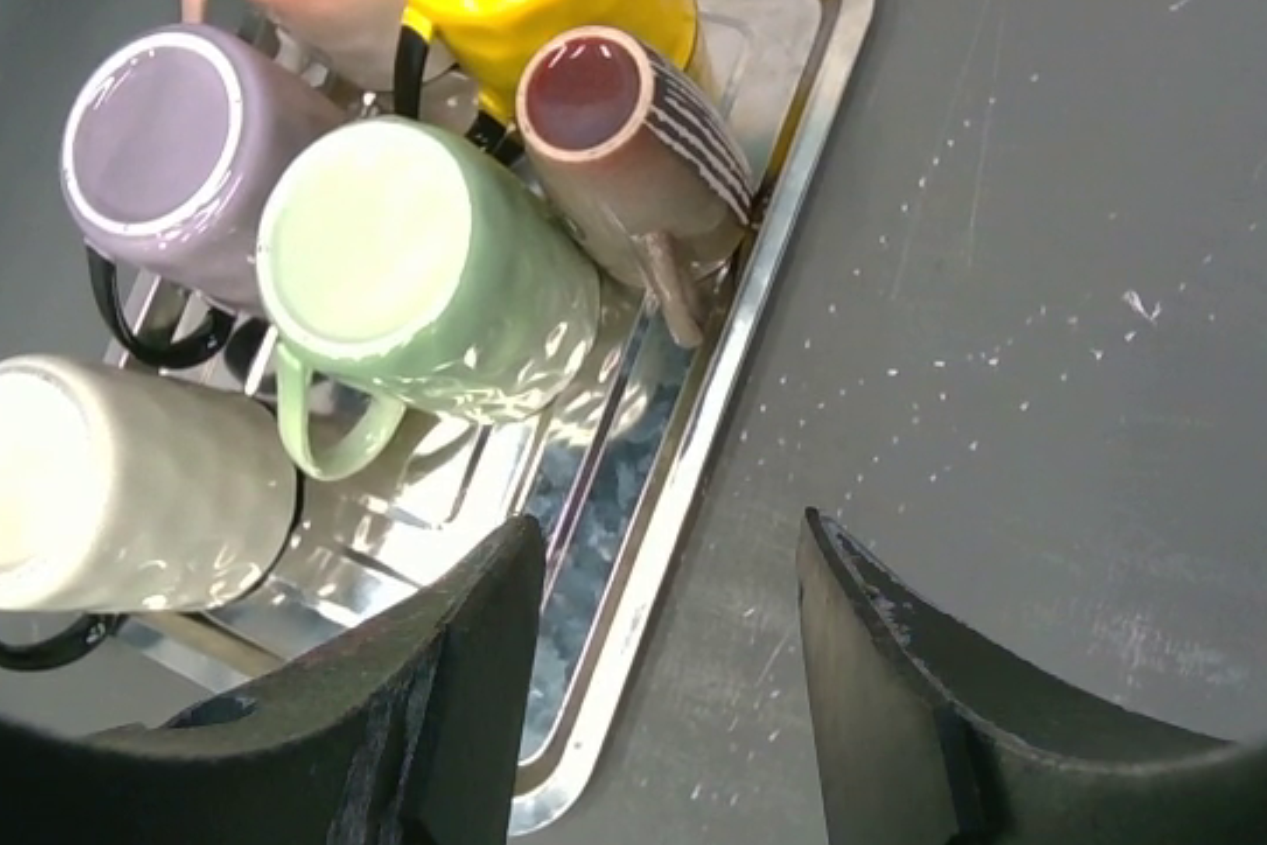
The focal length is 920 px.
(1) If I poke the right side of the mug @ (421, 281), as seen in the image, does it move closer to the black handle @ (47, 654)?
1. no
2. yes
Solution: 2. yes
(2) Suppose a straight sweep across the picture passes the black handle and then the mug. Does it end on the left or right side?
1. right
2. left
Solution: 1. right
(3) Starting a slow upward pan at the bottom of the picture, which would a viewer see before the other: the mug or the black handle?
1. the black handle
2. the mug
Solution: 1. the black handle
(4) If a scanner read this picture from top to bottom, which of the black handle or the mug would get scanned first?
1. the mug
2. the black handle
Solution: 1. the mug
